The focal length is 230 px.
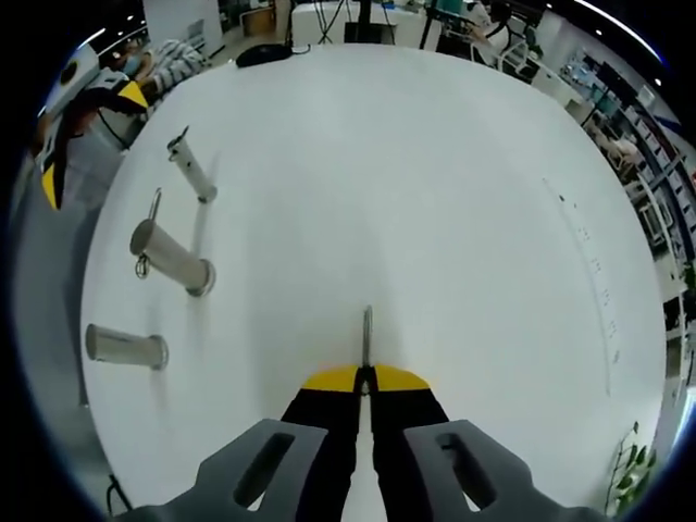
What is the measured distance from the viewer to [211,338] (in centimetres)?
11.7

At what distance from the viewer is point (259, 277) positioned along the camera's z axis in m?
0.14

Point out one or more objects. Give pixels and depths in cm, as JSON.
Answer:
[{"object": "loose cotter pin", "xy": [367, 330], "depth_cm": 12.9}]

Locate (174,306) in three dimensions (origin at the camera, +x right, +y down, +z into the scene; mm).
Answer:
(-129, 28, 121)

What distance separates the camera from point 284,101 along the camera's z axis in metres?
0.21

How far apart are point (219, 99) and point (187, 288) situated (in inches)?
11.23

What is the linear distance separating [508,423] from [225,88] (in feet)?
1.68

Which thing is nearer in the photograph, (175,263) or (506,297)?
(175,263)

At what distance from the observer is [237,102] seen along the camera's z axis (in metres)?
0.21

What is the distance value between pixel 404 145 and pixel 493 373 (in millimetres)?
201

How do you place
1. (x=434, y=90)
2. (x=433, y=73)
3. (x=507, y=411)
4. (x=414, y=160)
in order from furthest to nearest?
(x=433, y=73) → (x=434, y=90) → (x=414, y=160) → (x=507, y=411)

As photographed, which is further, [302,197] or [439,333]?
[302,197]

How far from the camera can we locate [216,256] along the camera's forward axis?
5.40 inches

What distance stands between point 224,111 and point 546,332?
409mm

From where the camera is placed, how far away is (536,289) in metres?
0.15

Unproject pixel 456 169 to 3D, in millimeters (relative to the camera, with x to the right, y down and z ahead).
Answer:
(88, -88, 185)

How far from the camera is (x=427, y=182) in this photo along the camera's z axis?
17.4 cm

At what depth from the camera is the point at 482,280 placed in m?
0.15
